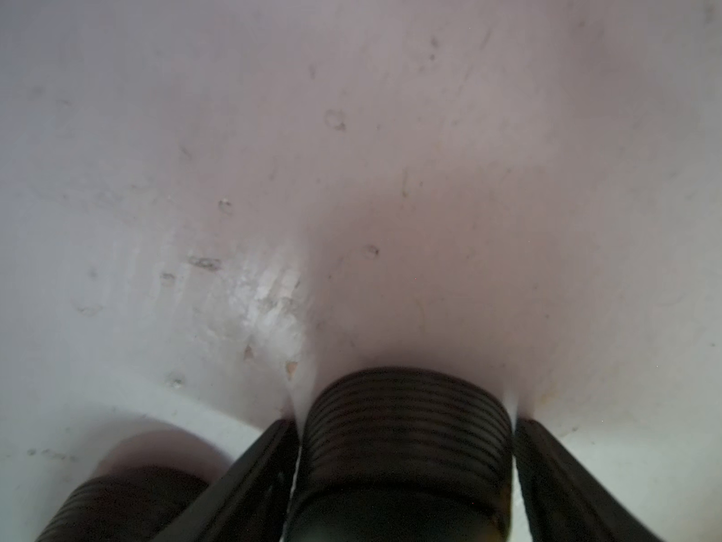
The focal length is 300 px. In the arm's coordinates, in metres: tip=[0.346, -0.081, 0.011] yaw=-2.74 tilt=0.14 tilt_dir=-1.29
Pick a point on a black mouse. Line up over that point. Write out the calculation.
Black mouse: pixel (404, 422)
Going straight down, the gripper lands at: (402, 434)
Offset right in the picture: about 0.000 m
Offset up in the picture: about 0.018 m
Picture right, in the arm's axes = (cos(yaw), sin(yaw)) = (cos(-2.74), sin(-2.74)) = (-0.920, -0.391)
Picture up, in the arm's axes = (-sin(yaw), cos(yaw)) = (0.391, -0.920)
Move = offset right * picture right + offset up * picture up = 0.000 * (-0.920, -0.391) + 0.018 * (0.391, -0.920) = (0.007, -0.017) m
Target = tip + move = (0.346, -0.081) + (0.007, -0.017) = (0.353, -0.098) m
Distance to move = sqrt(0.007^2 + (-0.017)^2) = 0.018 m
Lined up before moving (within 0.02 m)? 0.018 < 0.02, so yes
